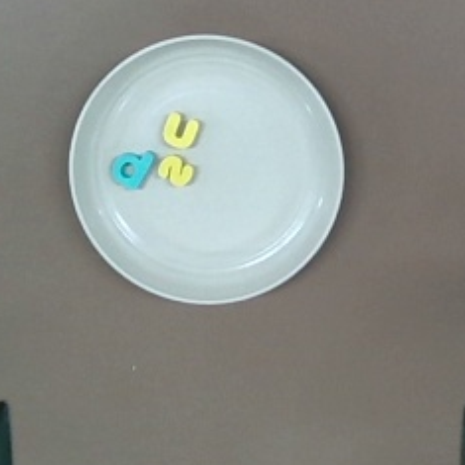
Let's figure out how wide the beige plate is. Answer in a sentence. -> That'd be about 7.8 in.
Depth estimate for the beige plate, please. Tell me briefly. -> About 22.9 in from the camera.
